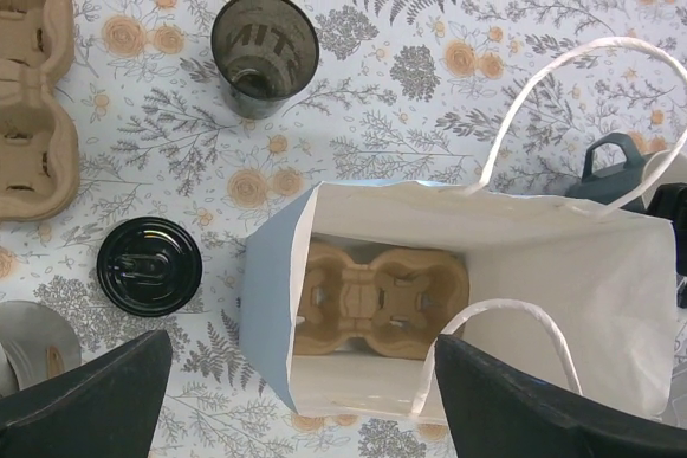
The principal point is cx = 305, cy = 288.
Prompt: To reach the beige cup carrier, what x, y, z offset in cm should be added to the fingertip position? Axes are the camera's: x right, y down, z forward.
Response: (-23.6, -16.3, 21.6)

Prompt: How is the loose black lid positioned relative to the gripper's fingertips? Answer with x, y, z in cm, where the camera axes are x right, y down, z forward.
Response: (-14.0, -3.8, 27.3)

